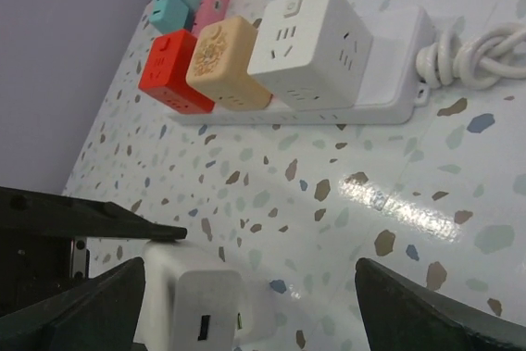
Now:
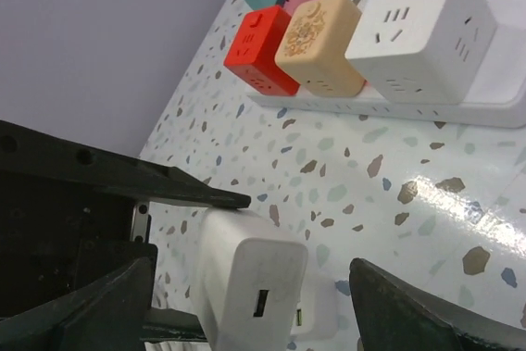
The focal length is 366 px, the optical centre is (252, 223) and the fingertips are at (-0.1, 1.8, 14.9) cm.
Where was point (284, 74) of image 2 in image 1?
[198, 93]
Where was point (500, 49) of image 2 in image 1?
[377, 58]
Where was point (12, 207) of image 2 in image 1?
out of view
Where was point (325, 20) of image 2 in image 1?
[227, 41]
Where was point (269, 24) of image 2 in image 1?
[177, 47]
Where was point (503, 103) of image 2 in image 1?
[386, 103]
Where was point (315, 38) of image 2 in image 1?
[220, 58]
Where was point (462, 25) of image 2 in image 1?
[342, 39]
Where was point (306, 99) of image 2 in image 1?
[223, 115]
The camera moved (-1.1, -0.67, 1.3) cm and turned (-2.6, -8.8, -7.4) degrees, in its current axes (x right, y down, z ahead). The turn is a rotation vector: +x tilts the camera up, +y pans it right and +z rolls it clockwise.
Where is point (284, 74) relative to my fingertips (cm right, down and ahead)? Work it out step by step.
In image 1: (198, 93)
Lens distortion: small
Without the rotation = (198, 93) rotated by (2.6, 8.8, 7.4) degrees = (272, 73)
Parallax in x = 272 − 284 = -12 px
Pixels from centre = 272 − 252 = 20 px
Depth = (focal length × move right − pixels from centre × move ahead) ÷ parallax = (366 × (-1.1) − 20 × 1.3) ÷ (-12) = (-402.6 − 26) ÷ (-12) = -428.6 ÷ (-12) = 35.7 cm
Right of the camera = (x − centre x) × depth ÷ focal length = (284 − 252) × 35.7 ÷ 366 = 3.1 cm
Down from the camera = (y − centre y) × depth ÷ focal length = (74 − 223) × 35.7 ÷ 366 = -14.5 cm
Offset = (right, down, depth) − fingertips = (3.1, -14.5, 35.7) − (-0.1, 1.8, 14.9) = (3.2, -16.3, 20.8) cm
Is that point where the fingertips would close? no
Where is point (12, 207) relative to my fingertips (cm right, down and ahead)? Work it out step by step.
In image 1: out of view, so can't triangulate
Depth ≈ 17.2 cm
Right of the camera ≈ -11.5 cm
Down from the camera ≈ -0.7 cm
Offset = (right, down, depth) − fingertips = (-11.5, -0.7, 17.2) − (-0.1, 1.8, 14.9) = (-11.4, -2.5, 2.3) cm
Is that point where the fingertips would close? no
